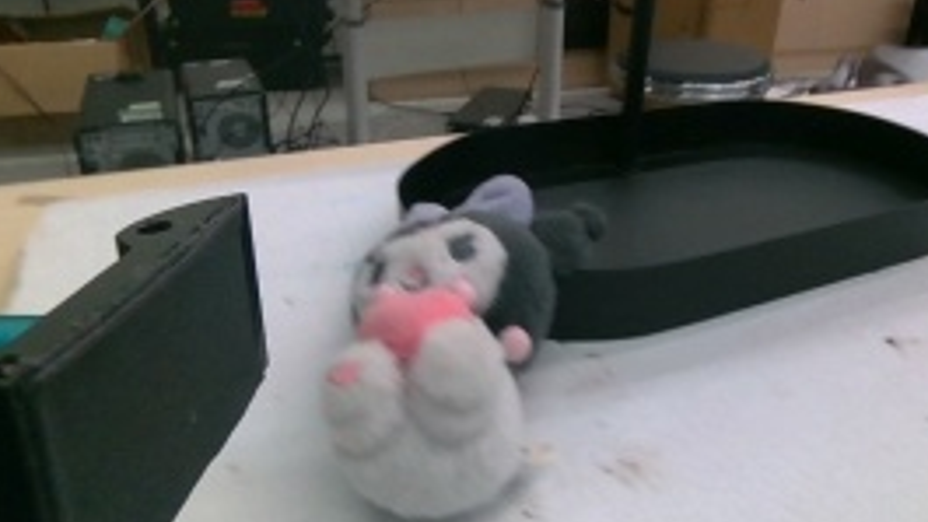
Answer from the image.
Width-wise, the small plush doll @ x=418, y=383 comes in at 4 centimetres.
The scene depth at the small plush doll @ x=418, y=383 is 18 centimetres.
